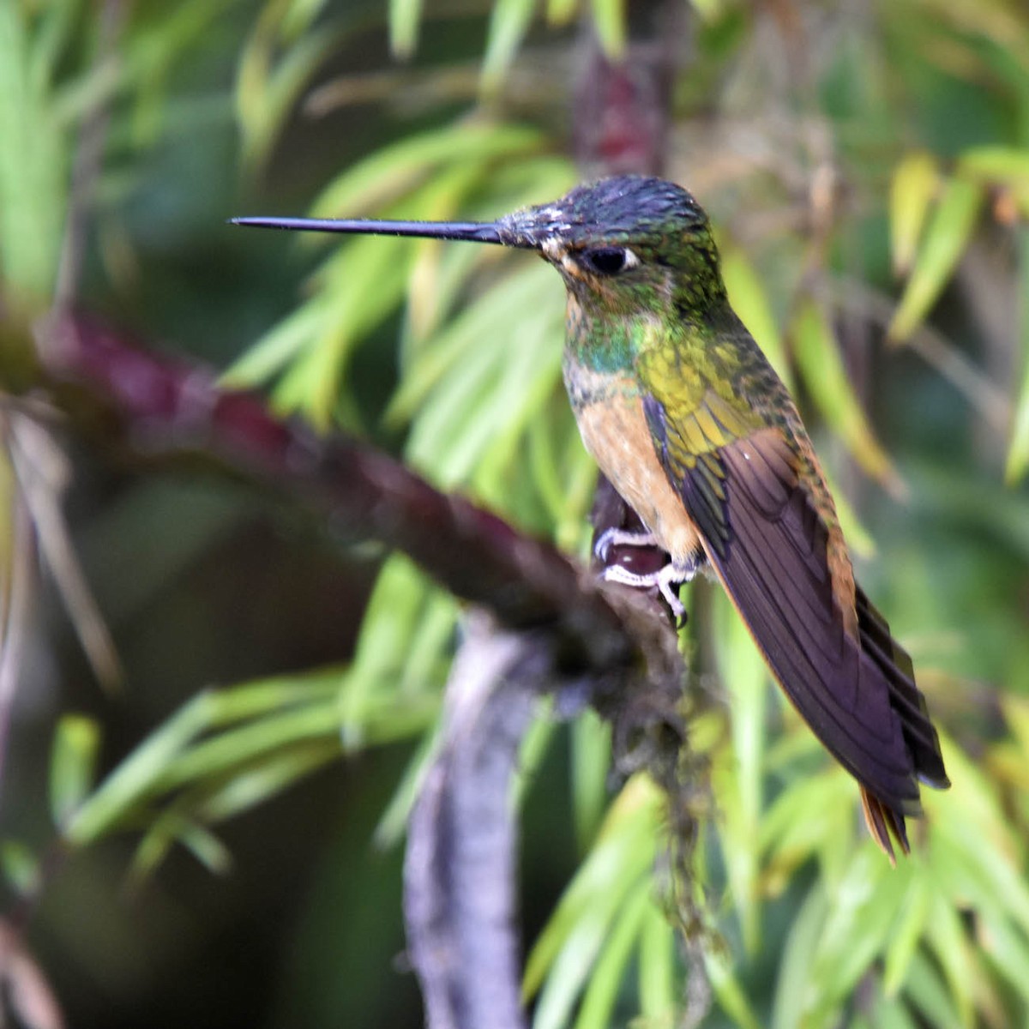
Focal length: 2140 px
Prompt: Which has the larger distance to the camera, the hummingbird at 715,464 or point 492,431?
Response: Point 492,431 is deeper.

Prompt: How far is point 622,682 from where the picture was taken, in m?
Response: Maybe 0.239m.

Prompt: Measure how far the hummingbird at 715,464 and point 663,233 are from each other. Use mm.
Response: The distance is about 30mm.

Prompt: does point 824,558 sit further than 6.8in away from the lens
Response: yes

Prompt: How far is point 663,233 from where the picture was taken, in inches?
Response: Maybe 10.3in.

